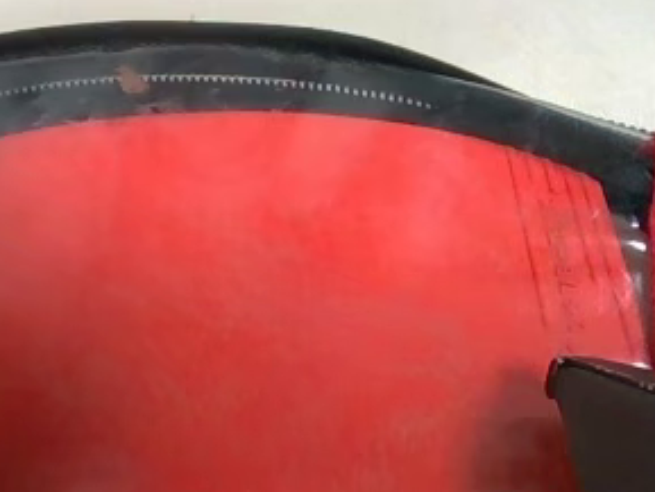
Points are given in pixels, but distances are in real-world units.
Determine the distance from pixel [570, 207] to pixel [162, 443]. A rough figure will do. 65 mm
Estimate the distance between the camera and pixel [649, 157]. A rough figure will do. 138 mm
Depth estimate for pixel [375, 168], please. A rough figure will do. 133 mm
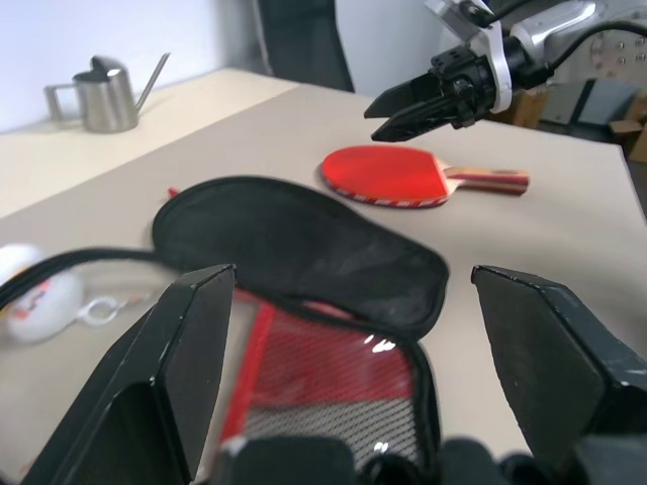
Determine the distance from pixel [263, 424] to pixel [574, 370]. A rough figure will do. 195 mm
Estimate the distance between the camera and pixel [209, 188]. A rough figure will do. 441 mm
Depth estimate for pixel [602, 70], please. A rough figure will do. 310 mm
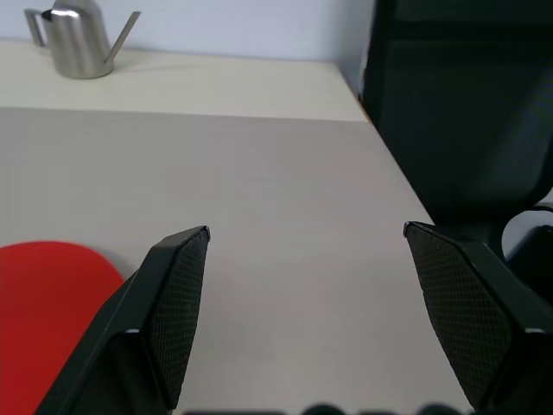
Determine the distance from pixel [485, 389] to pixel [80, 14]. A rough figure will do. 594 mm
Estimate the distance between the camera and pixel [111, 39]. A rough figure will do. 588 mm
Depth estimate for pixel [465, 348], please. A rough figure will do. 72 mm
